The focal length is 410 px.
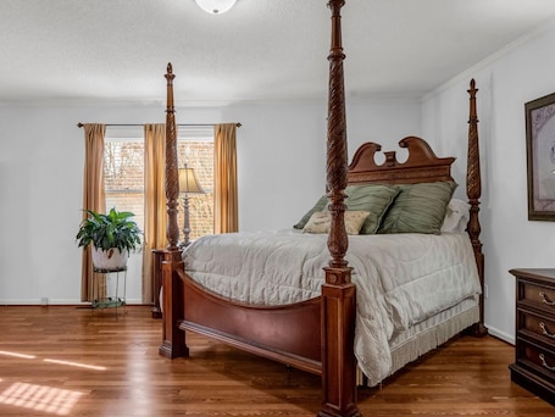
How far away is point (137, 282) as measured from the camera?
15.7 feet

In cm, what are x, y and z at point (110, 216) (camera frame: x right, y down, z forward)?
(-180, 8, 427)

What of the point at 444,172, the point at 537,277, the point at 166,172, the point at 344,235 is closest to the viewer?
the point at 344,235

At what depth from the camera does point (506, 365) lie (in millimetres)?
3047

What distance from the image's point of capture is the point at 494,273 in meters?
3.72

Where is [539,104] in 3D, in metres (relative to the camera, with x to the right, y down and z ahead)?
(1.86, -0.75, 3.18)

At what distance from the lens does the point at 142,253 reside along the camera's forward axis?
15.6ft

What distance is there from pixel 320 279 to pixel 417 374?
1145 mm

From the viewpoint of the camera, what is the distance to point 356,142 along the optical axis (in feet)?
16.7

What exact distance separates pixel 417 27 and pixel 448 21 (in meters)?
0.19

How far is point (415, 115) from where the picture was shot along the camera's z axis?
16.7 feet

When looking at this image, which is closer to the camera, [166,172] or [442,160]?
[166,172]

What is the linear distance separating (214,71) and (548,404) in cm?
348

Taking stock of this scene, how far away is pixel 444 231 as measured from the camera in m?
3.68

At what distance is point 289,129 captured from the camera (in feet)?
16.4

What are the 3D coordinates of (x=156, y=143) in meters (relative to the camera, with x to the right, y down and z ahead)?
(-1.44, -0.77, 4.77)

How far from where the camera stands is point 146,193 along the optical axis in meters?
4.72

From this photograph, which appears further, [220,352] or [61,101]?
[61,101]

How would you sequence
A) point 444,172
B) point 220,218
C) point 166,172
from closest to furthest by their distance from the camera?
point 166,172 < point 444,172 < point 220,218

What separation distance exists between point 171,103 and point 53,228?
2681 millimetres

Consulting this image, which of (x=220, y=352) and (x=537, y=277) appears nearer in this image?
(x=537, y=277)

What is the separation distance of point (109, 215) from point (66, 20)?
2.17 meters

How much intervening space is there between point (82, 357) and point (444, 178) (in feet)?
11.2
